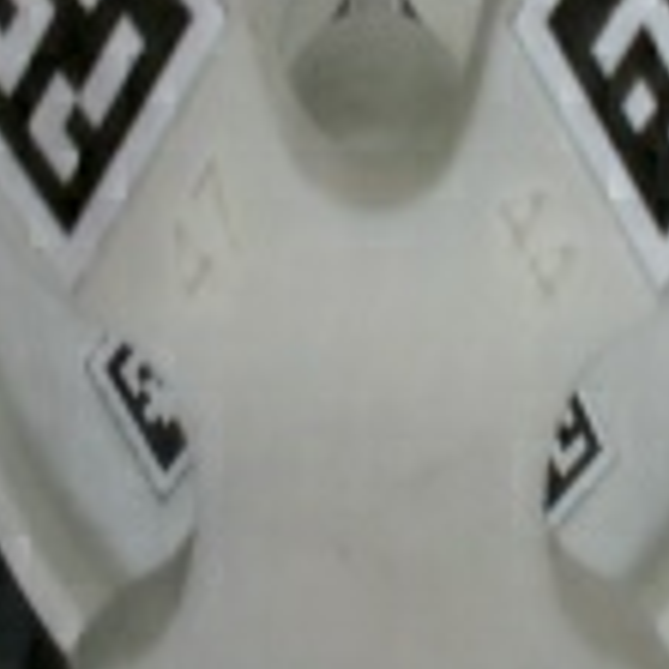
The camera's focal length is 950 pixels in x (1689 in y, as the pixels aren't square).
From the camera's point of view, which is nearer: the spot at pixel (641,394) or the spot at pixel (485,461)?

Pretty sure it's the spot at pixel (485,461).

Checking: how far is the spot at pixel (250,334) from the spot at pixel (268,45)?

I'd say 0.018 m.

Depth to the spot at pixel (183,557), please.

The camera is 0.119 m from the spot at pixel (183,557).

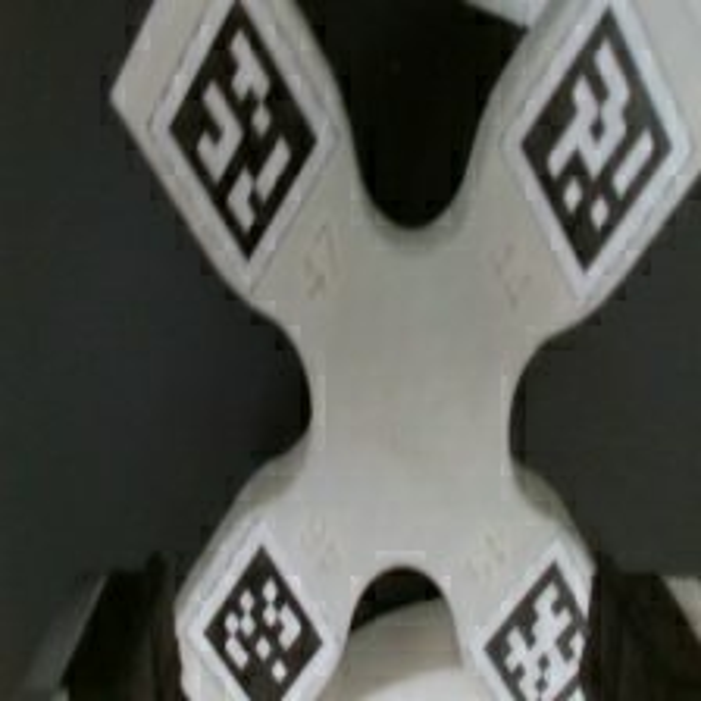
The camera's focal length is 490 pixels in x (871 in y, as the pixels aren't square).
From the camera's point of view, which is nearer: the spot at pixel (148,226) or the spot at pixel (223,208)?

Pretty sure it's the spot at pixel (223,208).

Checking: how far is the spot at pixel (148,226) from the spot at pixel (223,208)?

I'd say 0.053 m.

Depth to the spot at pixel (280,424), please.

The camera is 0.147 m from the spot at pixel (280,424).

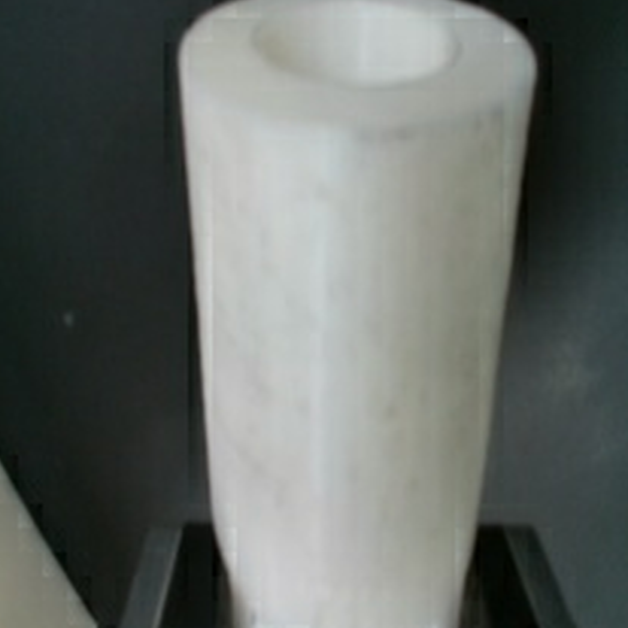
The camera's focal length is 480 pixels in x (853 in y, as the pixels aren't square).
Checking: how far is the spot at pixel (620,438) from the spot at pixel (7,535)?

I'd say 0.128 m.

Depth to the spot at pixel (37,450), please.

The camera is 0.101 m from the spot at pixel (37,450).

